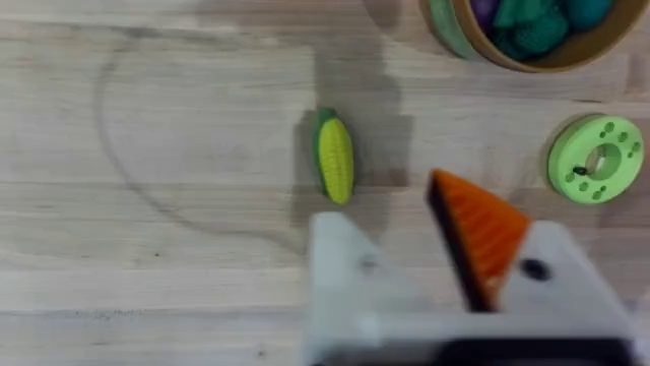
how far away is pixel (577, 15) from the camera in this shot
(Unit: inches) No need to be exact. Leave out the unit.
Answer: 11
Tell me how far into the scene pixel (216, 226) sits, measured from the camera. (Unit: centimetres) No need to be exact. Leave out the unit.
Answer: 37
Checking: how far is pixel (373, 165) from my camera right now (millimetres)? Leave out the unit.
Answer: 369
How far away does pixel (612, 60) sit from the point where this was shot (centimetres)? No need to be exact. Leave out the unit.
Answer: 37
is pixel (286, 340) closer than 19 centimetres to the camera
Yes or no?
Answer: no
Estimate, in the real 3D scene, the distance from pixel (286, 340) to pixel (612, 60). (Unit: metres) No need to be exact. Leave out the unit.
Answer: 0.44
